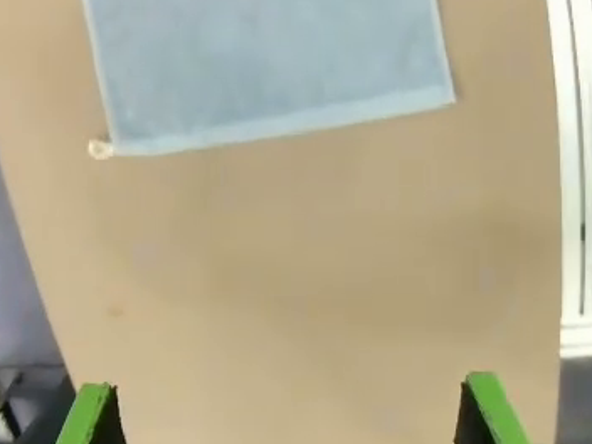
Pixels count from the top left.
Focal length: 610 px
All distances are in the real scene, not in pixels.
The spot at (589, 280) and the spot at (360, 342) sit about 31.2 centimeters from each other.
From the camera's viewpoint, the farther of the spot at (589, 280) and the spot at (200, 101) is the spot at (589, 280).
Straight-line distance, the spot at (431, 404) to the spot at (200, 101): 40.9 centimeters.
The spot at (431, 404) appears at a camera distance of 65.3 centimeters.
